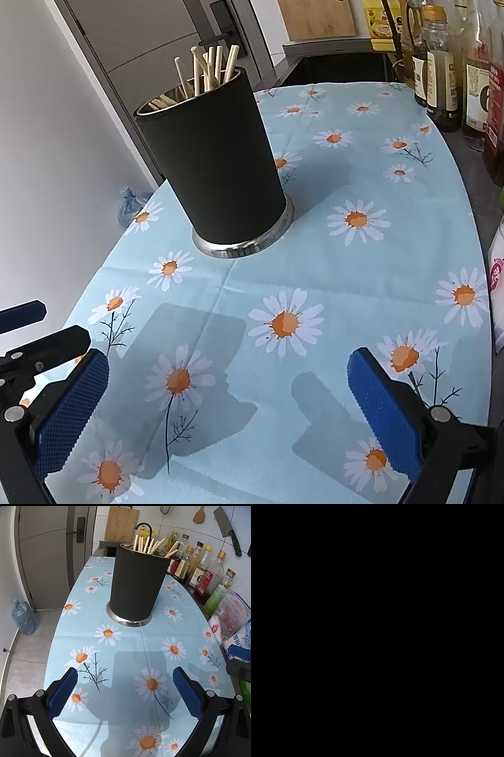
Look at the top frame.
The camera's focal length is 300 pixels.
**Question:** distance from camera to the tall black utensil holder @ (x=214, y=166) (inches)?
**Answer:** 9.4in

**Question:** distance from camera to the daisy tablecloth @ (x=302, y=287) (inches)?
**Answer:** 10.0in

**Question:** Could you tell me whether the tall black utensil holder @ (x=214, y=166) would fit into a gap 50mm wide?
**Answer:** No

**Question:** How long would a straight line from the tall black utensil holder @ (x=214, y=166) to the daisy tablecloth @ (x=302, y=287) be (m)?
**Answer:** 0.128m

